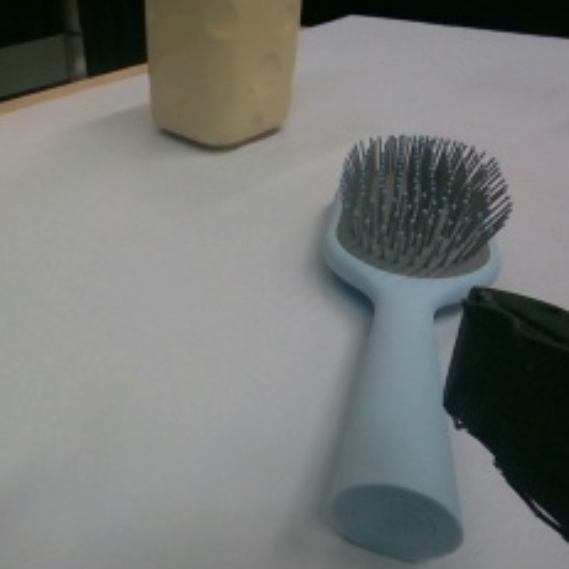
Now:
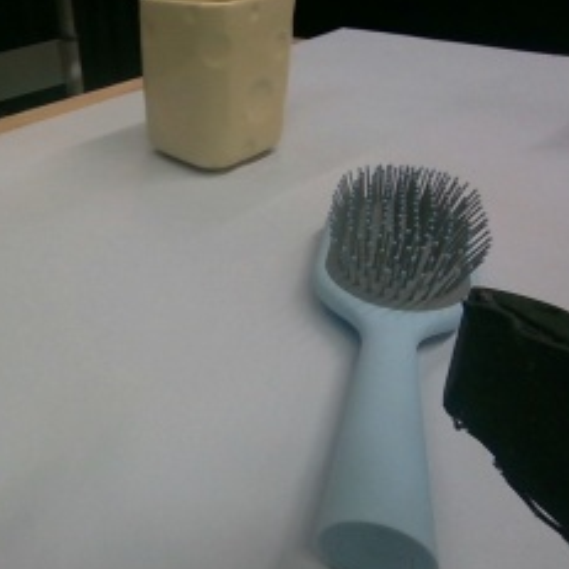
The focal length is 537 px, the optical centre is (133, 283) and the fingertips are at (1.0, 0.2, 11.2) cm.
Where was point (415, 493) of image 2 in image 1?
[434, 455]
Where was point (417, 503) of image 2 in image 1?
[437, 464]
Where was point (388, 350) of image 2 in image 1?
[403, 318]
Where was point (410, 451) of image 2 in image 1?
[428, 416]
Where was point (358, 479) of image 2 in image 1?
[373, 444]
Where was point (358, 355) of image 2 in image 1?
[371, 325]
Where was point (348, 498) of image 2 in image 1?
[363, 463]
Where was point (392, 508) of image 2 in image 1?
[411, 470]
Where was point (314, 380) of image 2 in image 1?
[323, 353]
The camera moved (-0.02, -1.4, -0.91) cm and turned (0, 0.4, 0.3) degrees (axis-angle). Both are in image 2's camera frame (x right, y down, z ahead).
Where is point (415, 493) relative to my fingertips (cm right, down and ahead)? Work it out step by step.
Same point in image 1: (434, 455)
Lens distortion: small
Without the rotation = (434, 455) rotated by (0, -0.4, -0.3) degrees = (430, 453)
Parallax in y = 453 - 493 = -40 px
Pixels from centre = 453 - 283 = 170 px
Depth = (focal length * move down - pixels from centre * move ahead) / parallax = (537 * (-1.4) - 170 * (-0.91)) / (-40) = (-751.8 - (-154.7)) / (-40) = -597.1 / (-40) = 14.9 cm
Right of the camera = (x - centre x) * depth / focal length = (415 - 133) * 14.9 / 537 = 7.8 cm
Down from the camera = (y - centre y) * depth / focal length = (493 - 283) * 14.9 / 537 = 5.8 cm
From the fingertips = (right, down, depth) - fingertips = (7.8, 5.8, 14.9) - (1.0, 0.2, 11.2) = (6.8, 5.6, 3.7) cm
Would the fingertips close on that exact spot? no
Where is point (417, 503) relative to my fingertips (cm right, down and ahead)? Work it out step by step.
Same point in image 1: (437, 464)
Lens distortion: small
Without the rotation = (437, 464) rotated by (0, -0.4, -0.3) degrees = (433, 462)
Parallax in y = 462 - 503 = -41 px
Pixels from centre = 462 - 283 = 179 px
Depth = (focal length * move down - pixels from centre * move ahead) / parallax = (537 * (-1.4) - 179 * (-0.91)) / (-41) = (-751.8 - (-162.89)) / (-41) = -588.91 / (-41) = 14.4 cm
Right of the camera = (x - centre x) * depth / focal length = (417 - 133) * 14.4 / 537 = 7.6 cm
Down from the camera = (y - centre y) * depth / focal length = (503 - 283) * 14.4 / 537 = 5.9 cm
From the fingertips = (right, down, depth) - fingertips = (7.6, 5.9, 14.4) - (1.0, 0.2, 11.2) = (6.6, 5.7, 3.2) cm
Would the fingertips close on that exact spot? no
